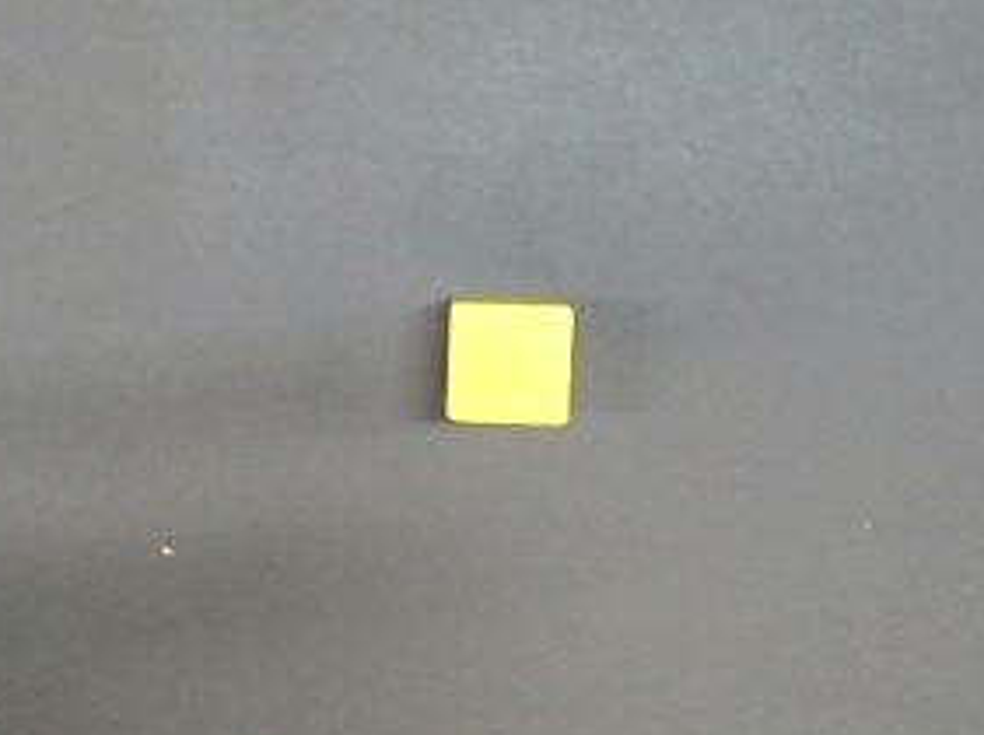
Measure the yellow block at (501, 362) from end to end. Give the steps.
True size ~ 5.3 cm
Endpoints: (446, 362), (579, 362)
Apparent size = 579 - 446 = 133 px
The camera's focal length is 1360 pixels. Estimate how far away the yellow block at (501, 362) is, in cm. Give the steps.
Depth = focal length * true size / apparent size = 1360 * 5.3 / 133 = 54.2 cm
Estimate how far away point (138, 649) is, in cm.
61.3
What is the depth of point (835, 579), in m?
0.599
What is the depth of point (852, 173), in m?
0.581
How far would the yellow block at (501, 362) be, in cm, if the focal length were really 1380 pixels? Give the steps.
Depth = focal length * true size / apparent size = 1380 * 5.3 / 133 = 55.0 cm
